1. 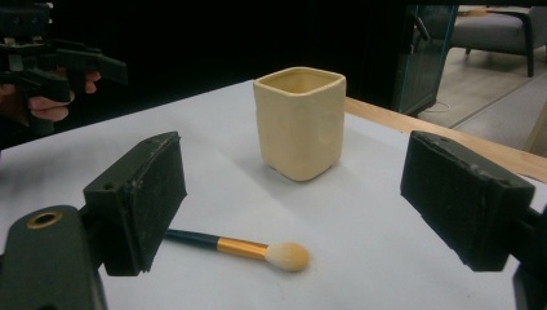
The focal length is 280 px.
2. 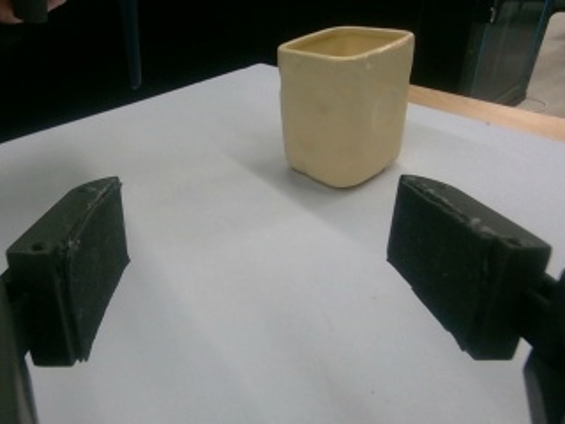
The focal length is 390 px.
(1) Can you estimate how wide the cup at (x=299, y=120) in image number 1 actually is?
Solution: 9.9 cm
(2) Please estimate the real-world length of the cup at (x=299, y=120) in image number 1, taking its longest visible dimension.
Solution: 14.1 cm
